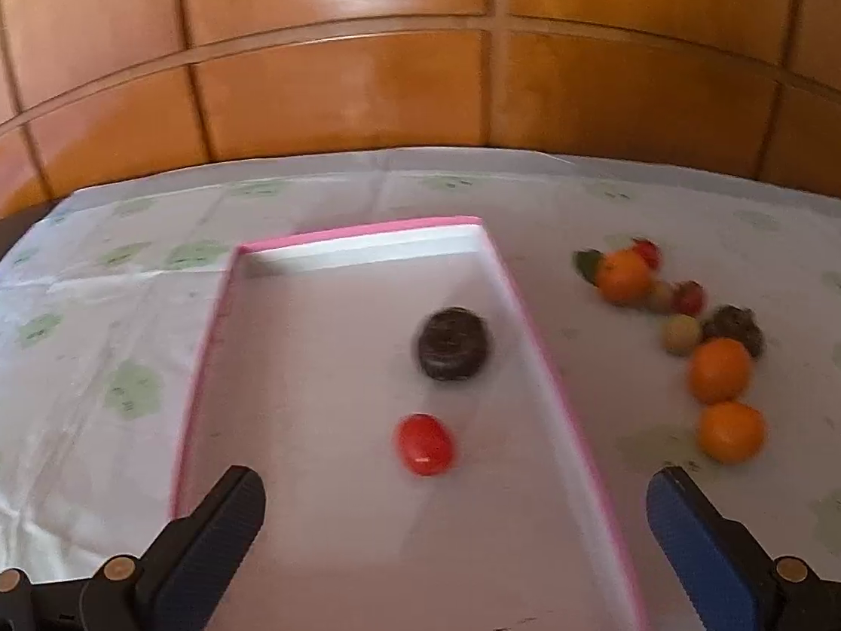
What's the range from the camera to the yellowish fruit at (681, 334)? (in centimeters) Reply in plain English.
Roughly 28.3 centimetres from the viewpoint.
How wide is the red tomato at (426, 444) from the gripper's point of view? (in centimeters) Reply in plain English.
Probably around 2.9 centimetres.
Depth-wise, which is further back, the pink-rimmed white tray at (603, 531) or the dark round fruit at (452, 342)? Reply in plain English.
The farther one is the dark round fruit.
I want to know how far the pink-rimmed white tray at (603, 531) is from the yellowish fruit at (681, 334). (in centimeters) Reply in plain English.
~15.8 centimetres
